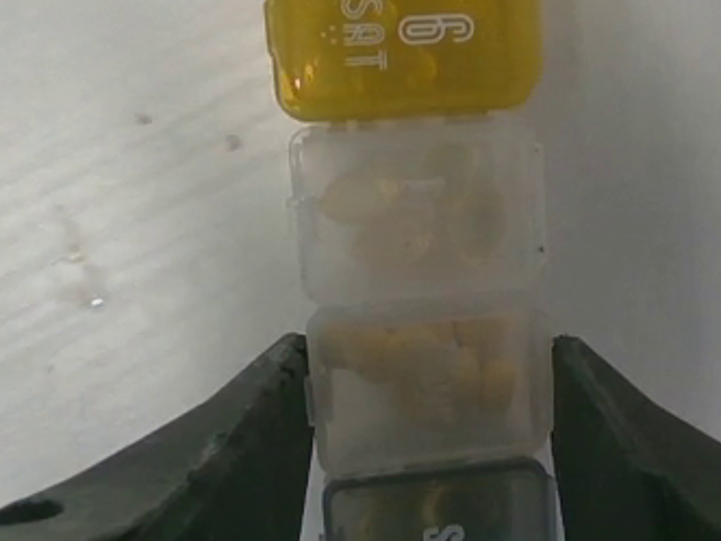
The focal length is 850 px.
Query: From the camera, how far is the surface at 691,266, in centimetres? Leave out the unit.
Result: 15.4
Query: From the camera, how far is the surface at 235,24, in centimetres? Leave out the unit.
Result: 15.2
Query: From the camera, how far is the surface at 433,244, in centimetres? Leave out the unit.
Result: 13.5
Query: From the camera, how far is the surface at 176,272, in centimetres? Leave out the unit.
Result: 16.0
Query: From the camera, how far is the surface at 452,342, in centimetres? Leave out the unit.
Result: 13.7
Query: From the camera, how far is the surface at 307,363, in centimetres? Leave out the unit.
Result: 13.8
Query: depth from camera for the surface at 172,409
Answer in centimetres. Leave out the unit.
Result: 16.5
